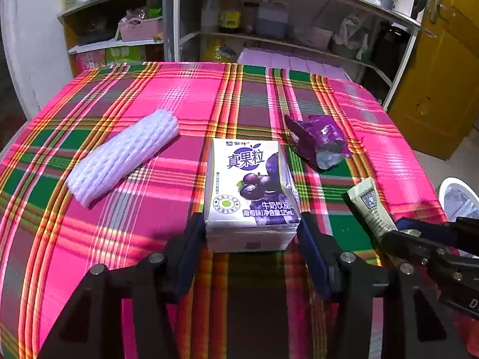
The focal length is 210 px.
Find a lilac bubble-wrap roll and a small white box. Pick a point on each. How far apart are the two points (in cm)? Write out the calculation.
Lilac bubble-wrap roll: at (119, 156), depth ≈ 13.9 cm
Small white box: at (252, 211), depth ≈ 10.7 cm
Gap across the image ≈ 10.7 cm
Depth gap = 13.9 - 10.7 = 3.2 cm
Straight-line distance = √(gap across the image² + depth gap²) = √(10.7² + 3.2²) = 11.2 cm
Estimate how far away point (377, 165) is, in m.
0.203
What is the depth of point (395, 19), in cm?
58.7
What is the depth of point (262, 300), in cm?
10.9
